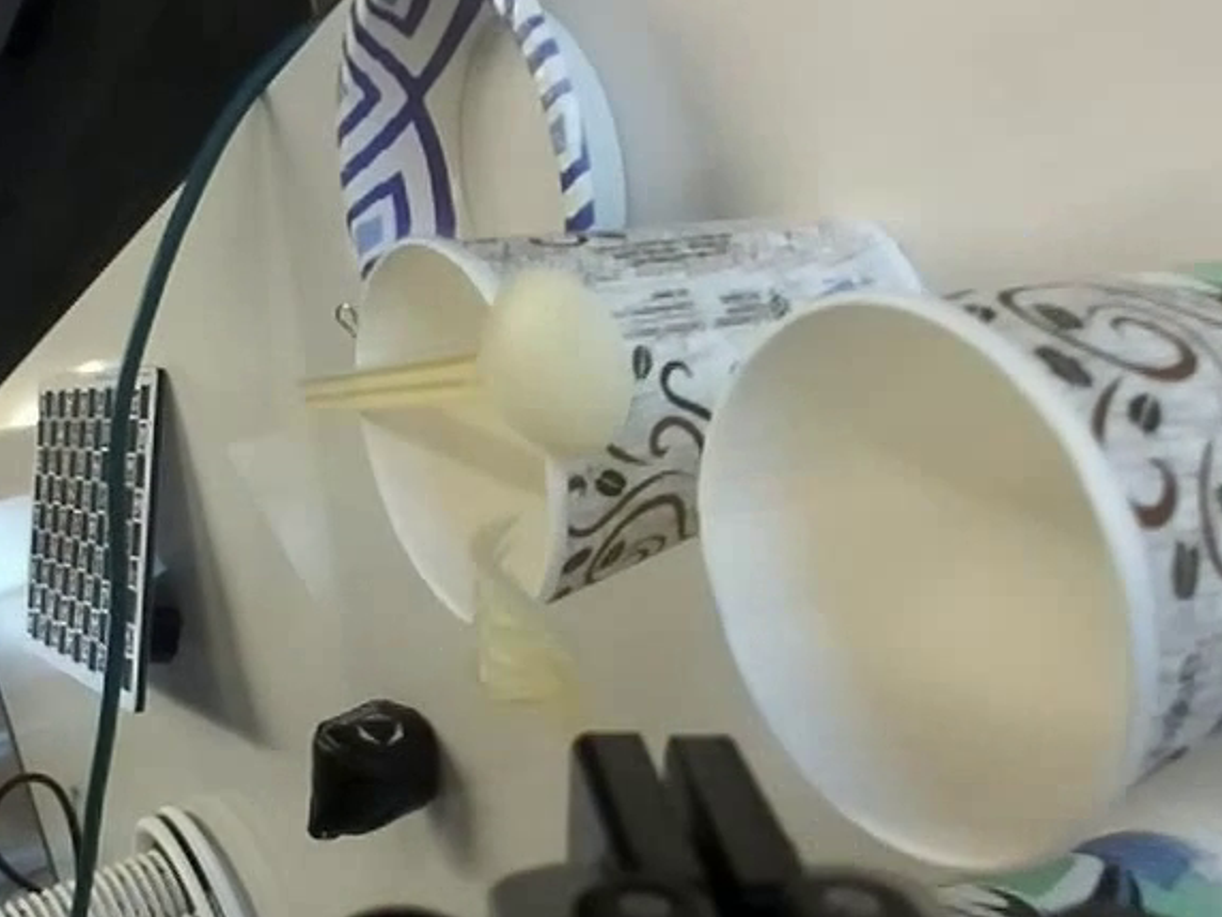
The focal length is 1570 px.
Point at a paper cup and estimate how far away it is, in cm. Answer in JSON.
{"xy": [1090, 494], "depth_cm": 19.3}
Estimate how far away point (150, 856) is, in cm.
122.6
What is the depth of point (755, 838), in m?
0.142
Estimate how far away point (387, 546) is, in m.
0.706
